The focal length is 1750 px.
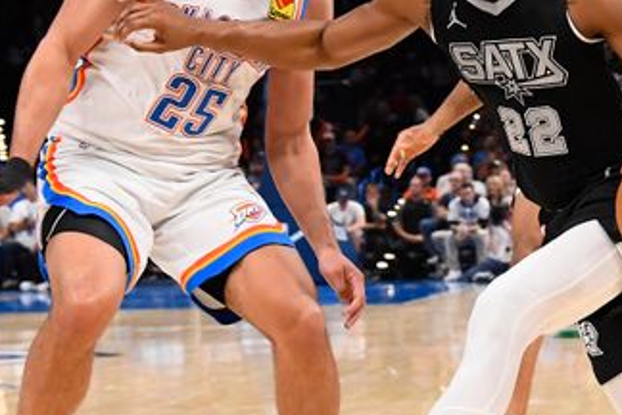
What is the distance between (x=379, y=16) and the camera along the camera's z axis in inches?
175

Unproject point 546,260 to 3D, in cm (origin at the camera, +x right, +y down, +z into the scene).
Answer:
(57, 13, 419)

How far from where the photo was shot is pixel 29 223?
19834mm

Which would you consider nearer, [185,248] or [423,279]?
[185,248]

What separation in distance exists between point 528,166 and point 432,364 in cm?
549

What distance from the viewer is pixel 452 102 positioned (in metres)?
5.67

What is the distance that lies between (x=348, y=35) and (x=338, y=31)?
0.03 m

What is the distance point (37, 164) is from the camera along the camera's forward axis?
4.54 metres

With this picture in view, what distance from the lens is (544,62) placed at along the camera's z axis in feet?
13.9

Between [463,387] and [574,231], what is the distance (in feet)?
1.62

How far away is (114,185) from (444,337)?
23.8ft

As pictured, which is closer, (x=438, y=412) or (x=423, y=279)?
(x=438, y=412)

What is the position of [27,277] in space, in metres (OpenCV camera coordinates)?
(-3.24, 0.80, 20.21)

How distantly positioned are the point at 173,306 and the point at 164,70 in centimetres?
1120

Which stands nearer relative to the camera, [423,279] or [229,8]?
[229,8]

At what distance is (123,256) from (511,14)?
116cm

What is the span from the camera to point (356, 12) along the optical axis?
4455mm

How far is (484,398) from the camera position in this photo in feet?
13.3

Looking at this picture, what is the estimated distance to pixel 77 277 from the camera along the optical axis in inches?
171

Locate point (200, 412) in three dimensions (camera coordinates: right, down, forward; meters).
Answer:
(-0.51, 0.94, 8.07)

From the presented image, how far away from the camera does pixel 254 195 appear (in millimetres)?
4796
